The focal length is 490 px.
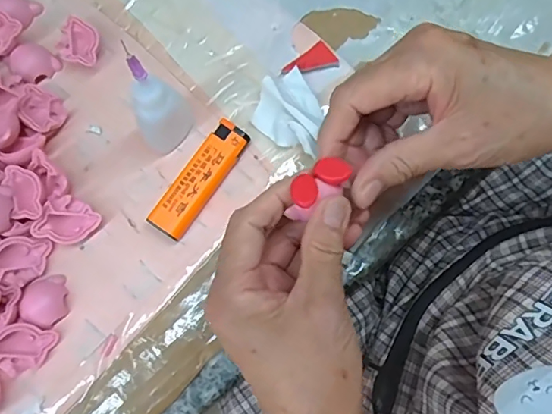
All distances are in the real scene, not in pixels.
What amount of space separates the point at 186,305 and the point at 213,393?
2.17 inches

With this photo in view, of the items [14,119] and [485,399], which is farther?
[14,119]

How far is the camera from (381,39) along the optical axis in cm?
33.7

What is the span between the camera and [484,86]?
0.214 meters

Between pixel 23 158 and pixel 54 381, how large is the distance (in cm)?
13.7

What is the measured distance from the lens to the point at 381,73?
8.75 inches

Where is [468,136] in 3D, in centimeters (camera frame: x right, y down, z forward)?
(8.7, -3.2, 22.1)

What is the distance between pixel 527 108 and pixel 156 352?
235 mm

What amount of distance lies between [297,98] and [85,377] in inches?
8.43

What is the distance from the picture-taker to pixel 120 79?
328mm

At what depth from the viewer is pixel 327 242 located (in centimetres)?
22.8

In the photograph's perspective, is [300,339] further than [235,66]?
No

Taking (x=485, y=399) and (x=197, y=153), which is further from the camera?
(x=197, y=153)

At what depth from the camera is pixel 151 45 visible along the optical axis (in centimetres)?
33.4

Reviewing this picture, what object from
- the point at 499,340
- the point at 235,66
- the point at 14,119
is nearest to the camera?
the point at 499,340

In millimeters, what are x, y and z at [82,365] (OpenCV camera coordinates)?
(-115, 94, 289)

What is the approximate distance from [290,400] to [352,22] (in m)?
0.253

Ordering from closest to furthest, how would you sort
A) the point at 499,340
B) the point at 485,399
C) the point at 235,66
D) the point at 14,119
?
the point at 485,399
the point at 499,340
the point at 14,119
the point at 235,66

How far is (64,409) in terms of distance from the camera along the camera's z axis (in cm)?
28.5

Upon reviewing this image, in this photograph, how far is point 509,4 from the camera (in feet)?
1.132

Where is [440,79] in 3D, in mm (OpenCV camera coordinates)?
(72, -55, 212)

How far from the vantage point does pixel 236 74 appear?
0.329 m

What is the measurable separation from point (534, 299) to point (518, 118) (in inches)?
3.28
